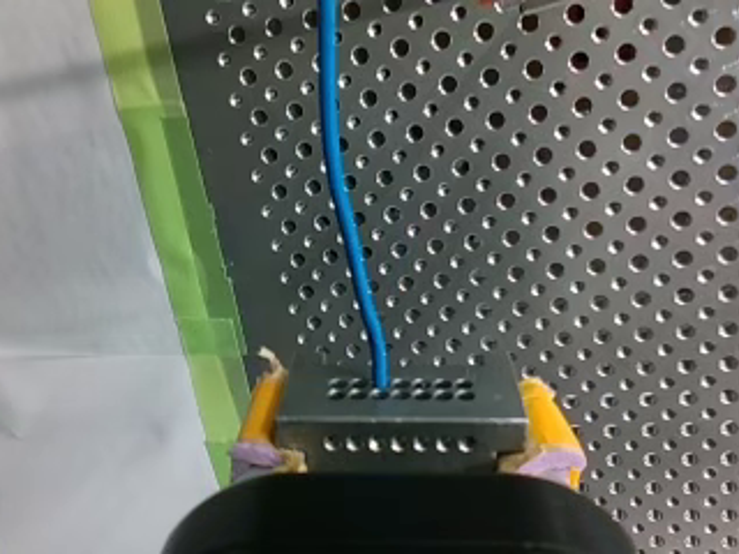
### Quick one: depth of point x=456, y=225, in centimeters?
Around 36.4 centimeters.

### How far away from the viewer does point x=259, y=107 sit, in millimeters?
Around 362 millimeters.

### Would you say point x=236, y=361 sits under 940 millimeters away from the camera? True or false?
True.

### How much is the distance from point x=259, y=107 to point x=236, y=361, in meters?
Around 0.159 meters.

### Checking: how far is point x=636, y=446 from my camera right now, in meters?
Around 0.387 meters.

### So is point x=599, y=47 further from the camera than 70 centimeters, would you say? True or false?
False.

